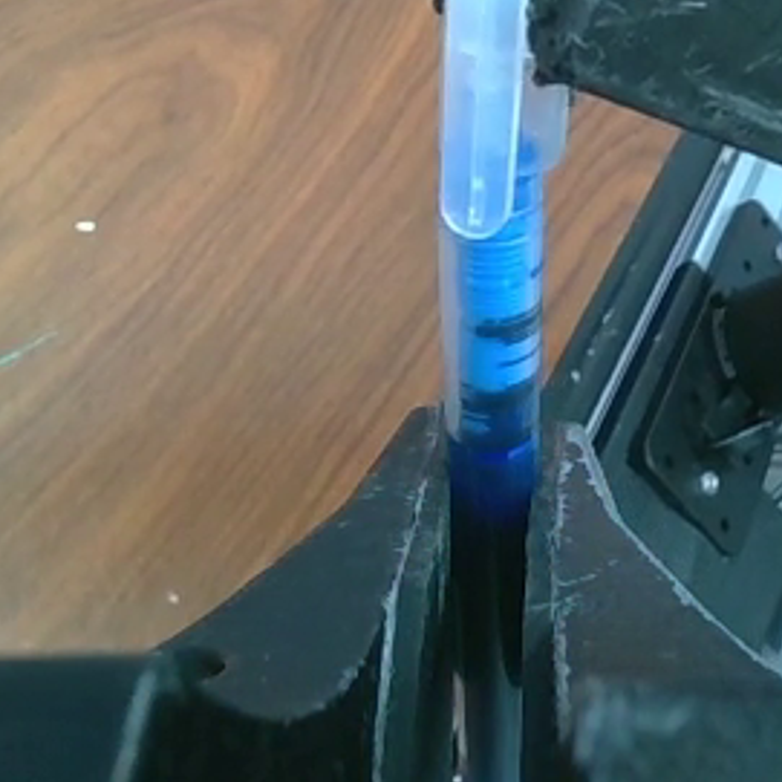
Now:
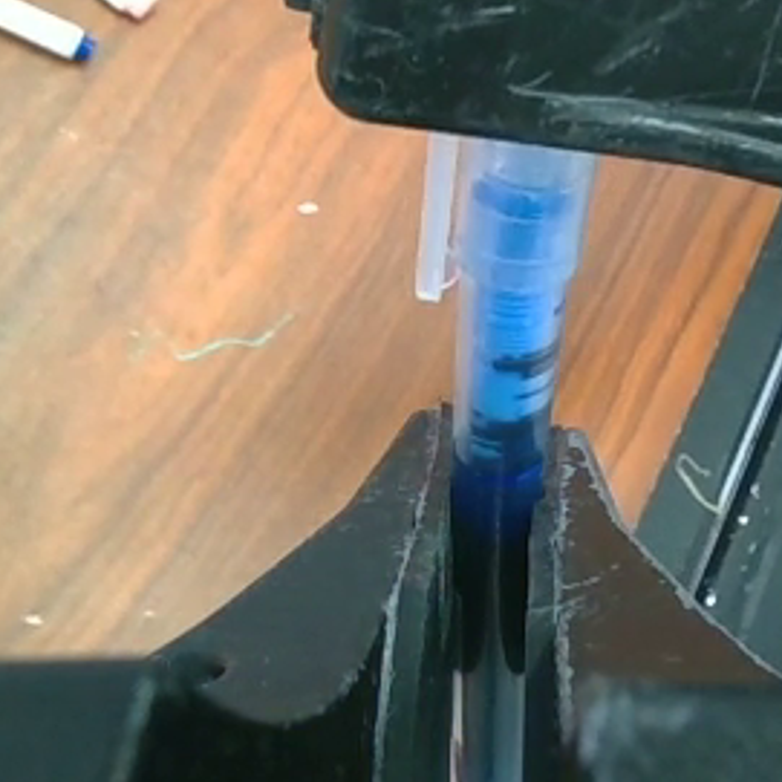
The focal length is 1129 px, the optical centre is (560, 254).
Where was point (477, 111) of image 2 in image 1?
moved
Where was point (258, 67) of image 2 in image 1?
[54, 66]
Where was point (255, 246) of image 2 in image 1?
[15, 254]
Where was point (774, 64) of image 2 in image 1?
moved
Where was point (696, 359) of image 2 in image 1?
hidden
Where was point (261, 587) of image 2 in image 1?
on the gripper
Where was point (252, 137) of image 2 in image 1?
[33, 136]
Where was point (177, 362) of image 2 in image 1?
out of view
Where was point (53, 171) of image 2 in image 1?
out of view
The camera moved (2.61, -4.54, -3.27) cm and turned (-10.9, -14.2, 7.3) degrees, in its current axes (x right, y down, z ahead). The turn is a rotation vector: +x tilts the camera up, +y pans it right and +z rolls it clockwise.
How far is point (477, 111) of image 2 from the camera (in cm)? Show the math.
In image 1: it moved, so can't triangulate
Depth ≈ 7.8 cm
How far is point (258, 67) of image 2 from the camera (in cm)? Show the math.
In image 1: (54, 66)
Lens distortion: small
Corrected for the turn = (54, 66) rotated by (10.9, 14.2, -7.3) degrees = (316, -93)
Disparity in y = -93 − 67 = -160 px
Pixels from centre = -93 − 254 = -347 px
Depth = (focal length × move down − pixels from centre × move ahead) / disparity = (1129 × (-4.54) − (-347) × (-3.27)) / (-160) = (-5125.66 − 1134.69) / (-160) = -6260.35 / (-160) = 39.1 cm
